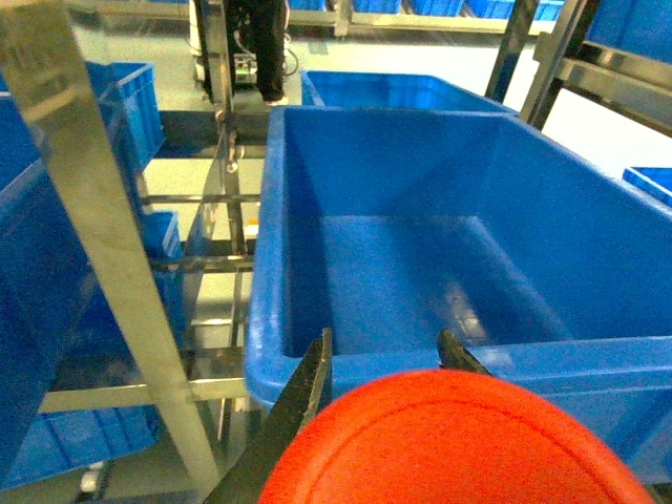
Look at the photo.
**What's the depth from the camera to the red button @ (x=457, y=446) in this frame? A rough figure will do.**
80 mm.

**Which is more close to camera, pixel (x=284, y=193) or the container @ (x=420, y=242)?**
Pixel (x=284, y=193).

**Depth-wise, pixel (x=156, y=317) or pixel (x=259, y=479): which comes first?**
Pixel (x=259, y=479).

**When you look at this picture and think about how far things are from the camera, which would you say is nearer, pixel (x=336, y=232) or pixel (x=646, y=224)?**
Pixel (x=646, y=224).

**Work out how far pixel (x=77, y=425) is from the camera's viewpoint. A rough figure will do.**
655 mm.

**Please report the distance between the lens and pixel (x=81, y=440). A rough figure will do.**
674 mm.

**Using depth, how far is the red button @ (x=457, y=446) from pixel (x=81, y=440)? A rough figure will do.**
783 mm.

